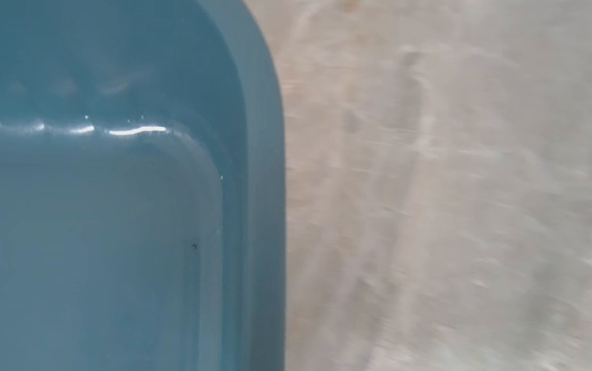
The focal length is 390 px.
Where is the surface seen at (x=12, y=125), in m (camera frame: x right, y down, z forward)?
(-0.113, -0.023, 0.137)

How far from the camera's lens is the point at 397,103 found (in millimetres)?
170

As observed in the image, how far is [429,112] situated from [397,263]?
0.187ft

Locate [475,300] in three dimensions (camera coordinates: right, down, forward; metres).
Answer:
(0.064, 0.040, 0.155)

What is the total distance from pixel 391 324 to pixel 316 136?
0.242 feet

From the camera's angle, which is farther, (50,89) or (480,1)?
(480,1)

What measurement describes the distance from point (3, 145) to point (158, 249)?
0.251 feet

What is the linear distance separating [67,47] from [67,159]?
45mm

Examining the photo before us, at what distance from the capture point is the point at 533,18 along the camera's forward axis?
0.594 feet

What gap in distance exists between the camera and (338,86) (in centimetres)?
17.1

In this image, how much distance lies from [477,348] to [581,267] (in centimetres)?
4.5

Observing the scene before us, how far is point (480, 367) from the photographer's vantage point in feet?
0.491

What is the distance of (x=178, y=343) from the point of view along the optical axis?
13.2cm

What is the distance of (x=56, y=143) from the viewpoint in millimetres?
140

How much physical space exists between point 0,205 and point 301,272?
12.4 centimetres

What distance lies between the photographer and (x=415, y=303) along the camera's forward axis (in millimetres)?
153

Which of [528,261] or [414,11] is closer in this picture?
[528,261]

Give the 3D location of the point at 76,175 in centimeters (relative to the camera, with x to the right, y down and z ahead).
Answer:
(-8.6, -0.4, 13.8)

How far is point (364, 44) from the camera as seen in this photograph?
17.6 centimetres

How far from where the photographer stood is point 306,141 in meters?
0.165

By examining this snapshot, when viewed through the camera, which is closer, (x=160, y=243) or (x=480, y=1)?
(x=160, y=243)

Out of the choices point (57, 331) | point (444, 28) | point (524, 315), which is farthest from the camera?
point (444, 28)

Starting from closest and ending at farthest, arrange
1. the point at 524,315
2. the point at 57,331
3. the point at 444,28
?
the point at 57,331
the point at 524,315
the point at 444,28
